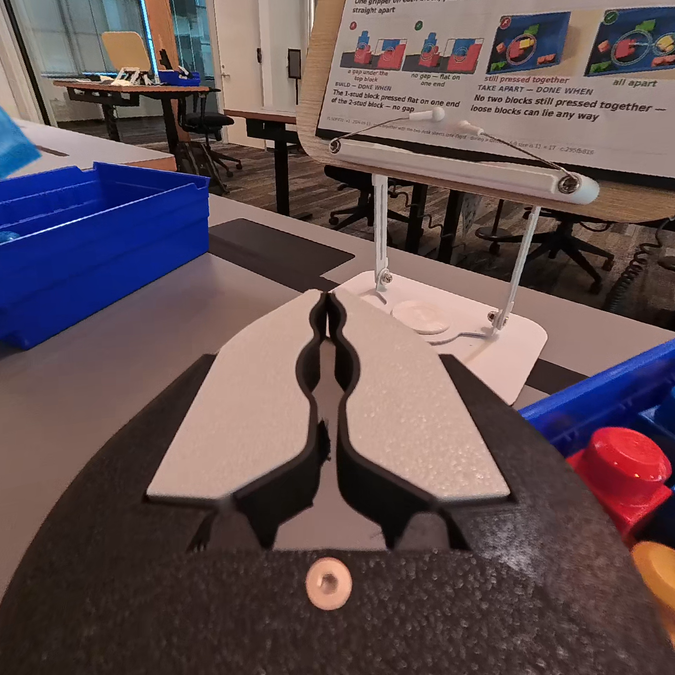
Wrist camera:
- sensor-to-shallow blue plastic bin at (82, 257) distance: 35.8 cm.
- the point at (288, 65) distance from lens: 465.7 cm.
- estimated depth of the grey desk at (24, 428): 27.3 cm.
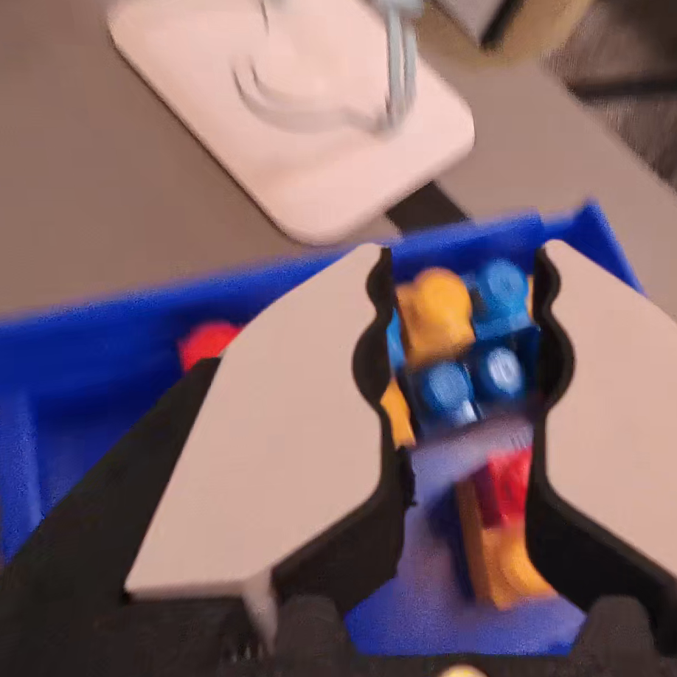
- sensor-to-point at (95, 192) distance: 39.2 cm.
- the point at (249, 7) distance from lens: 44.2 cm.
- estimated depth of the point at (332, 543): 7.1 cm.
